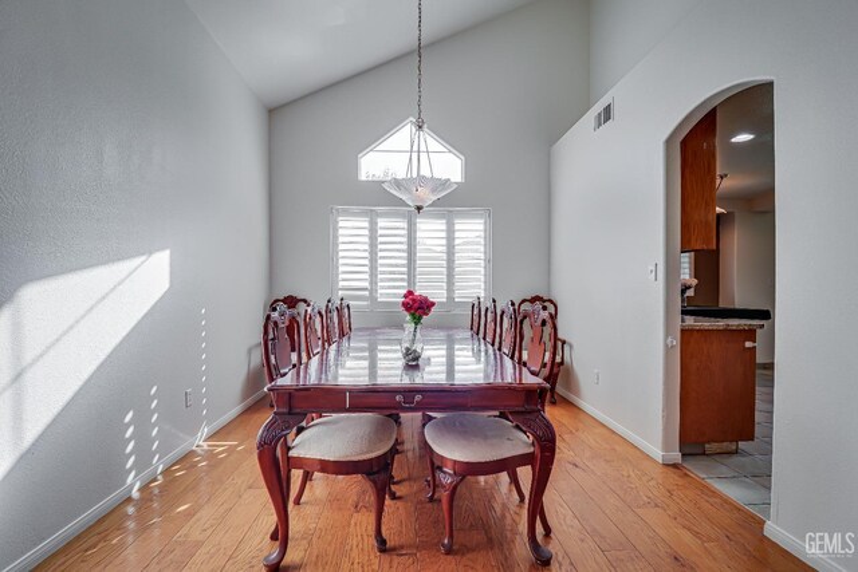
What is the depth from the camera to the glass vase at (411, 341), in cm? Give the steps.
Opposite edges: (411, 322), (411, 366)
Real size parallel to the image plane ~ 23.9 cm
Size in pixels = 366 - 322 = 44 px
Focal length ~ 420 px
Distance = focal length * real size / size in pixels = 420 * 23.9 / 44 = 228.1 cm
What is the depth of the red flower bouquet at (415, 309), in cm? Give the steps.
Opposite edges: (403, 294), (431, 313)
Real size parallel to the image plane ~ 18.0 cm
Size in pixels = sqrt((431 - 403)**2 + (313 - 294)**2) = 34 px
Distance = focal length * real size / size in pixels = 420 * 18.0 / 34 = 222.4 cm
